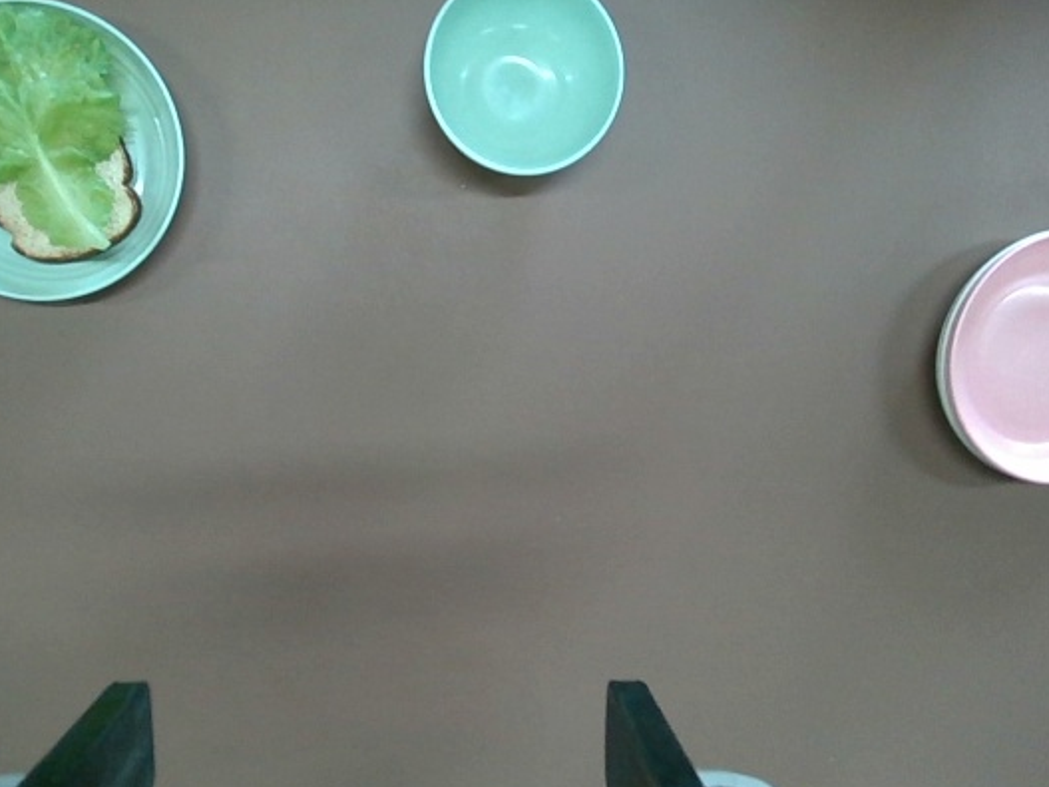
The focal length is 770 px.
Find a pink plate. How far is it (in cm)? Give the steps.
Location: (1006, 355)
Edges: (997, 254), (997, 471)
Span in the image = 471 − 254 = 217 px
Real span ≈ 16.9 cm
Depth = focal length × real span ÷ span in the image = 770 × 16.9 ÷ 217 = 60.0 cm
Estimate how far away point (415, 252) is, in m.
0.57
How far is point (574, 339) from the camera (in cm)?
59.1
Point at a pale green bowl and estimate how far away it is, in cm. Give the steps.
Location: (522, 70)
Edges: (422, 70), (626, 70)
Span in the image = 626 − 422 = 204 px
Real span ≈ 13.8 cm
Depth = focal length × real span ÷ span in the image = 770 × 13.8 ÷ 204 = 52.1 cm
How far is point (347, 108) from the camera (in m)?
0.56
